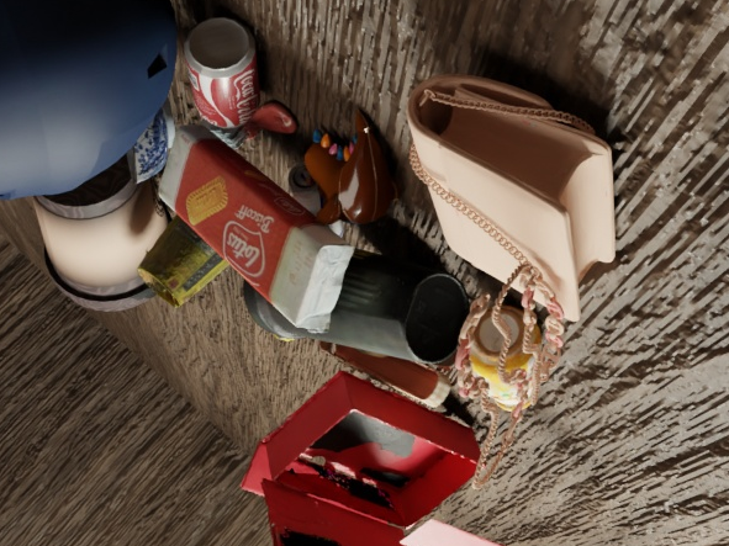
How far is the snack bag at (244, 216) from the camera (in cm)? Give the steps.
Opposite edges: (168, 158), (338, 299)
Real size: about 18.2 cm
Apparent size = sqrt((338 - 168)^2 + (299 - 158)^2) = 221 px
Focal length: about 1130 px
Depth = focal length * real size / apparent size = 1130 * 18.2 / 221 = 93.1 cm
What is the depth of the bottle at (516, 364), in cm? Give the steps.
Opposite edges: (520, 308), (501, 409)
Real size: about 8.2 cm
Apparent size = sqrt((520 - 501)^2 + (409 - 308)^2) = 103 px
Depth = focal length * real size / apparent size = 1130 * 8.2 / 103 = 90.0 cm
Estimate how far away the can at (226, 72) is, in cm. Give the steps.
Opposite edges: (217, 17), (224, 129)
Real size: about 8.8 cm
Apparent size = sqrt((224 - 217)^2 + (129 - 17)^2) = 112 px
Depth = focal length * real size / apparent size = 1130 * 8.8 / 112 = 88.8 cm
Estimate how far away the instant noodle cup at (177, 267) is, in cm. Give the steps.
Opposite edges: (168, 222), (222, 272)
Real size: about 8.6 cm
Apparent size = sqrt((222 - 168)^2 + (272 - 222)^2) = 74 px
Depth = focal length * real size / apparent size = 1130 * 8.6 / 74 = 131.3 cm
